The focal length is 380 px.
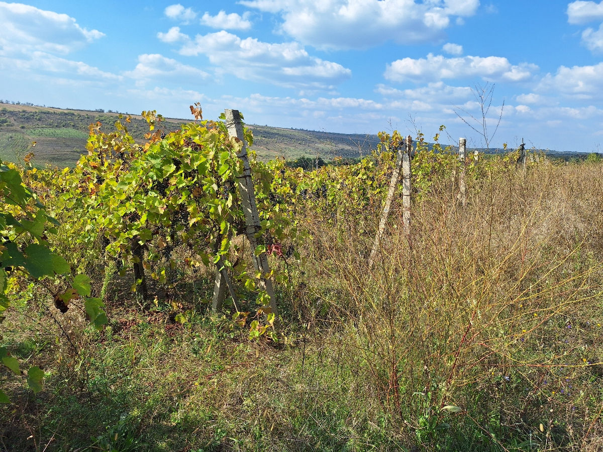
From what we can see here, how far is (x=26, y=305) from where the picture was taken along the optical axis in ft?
12.3

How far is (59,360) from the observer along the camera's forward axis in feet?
9.16

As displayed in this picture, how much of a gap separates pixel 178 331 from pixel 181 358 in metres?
0.51

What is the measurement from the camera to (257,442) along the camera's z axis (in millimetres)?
2148

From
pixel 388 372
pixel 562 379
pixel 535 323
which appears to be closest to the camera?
pixel 388 372

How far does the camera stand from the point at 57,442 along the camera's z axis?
2.12 meters

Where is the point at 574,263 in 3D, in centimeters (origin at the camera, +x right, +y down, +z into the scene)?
(334, 46, 460)

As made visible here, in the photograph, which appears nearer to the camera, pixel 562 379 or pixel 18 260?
pixel 18 260

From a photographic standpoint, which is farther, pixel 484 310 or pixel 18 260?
pixel 484 310

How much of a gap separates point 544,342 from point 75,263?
471 cm

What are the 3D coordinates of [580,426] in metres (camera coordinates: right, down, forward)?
(1.74, 1.25, 2.35)

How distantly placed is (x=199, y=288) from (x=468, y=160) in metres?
7.14

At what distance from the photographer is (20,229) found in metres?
1.71

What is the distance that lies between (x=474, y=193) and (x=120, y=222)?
5454 mm

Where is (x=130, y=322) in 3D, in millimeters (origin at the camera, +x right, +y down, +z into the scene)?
(-1635, 927, 3609)

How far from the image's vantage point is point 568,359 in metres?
2.98

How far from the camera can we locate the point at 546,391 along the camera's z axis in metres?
2.58

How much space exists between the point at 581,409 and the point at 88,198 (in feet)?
15.7

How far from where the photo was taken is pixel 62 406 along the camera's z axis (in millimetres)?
2363

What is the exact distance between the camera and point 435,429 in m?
2.14

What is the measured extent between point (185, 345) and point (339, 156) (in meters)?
4.21

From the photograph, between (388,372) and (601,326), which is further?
(601,326)

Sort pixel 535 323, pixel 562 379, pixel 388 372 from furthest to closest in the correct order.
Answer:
1. pixel 535 323
2. pixel 562 379
3. pixel 388 372
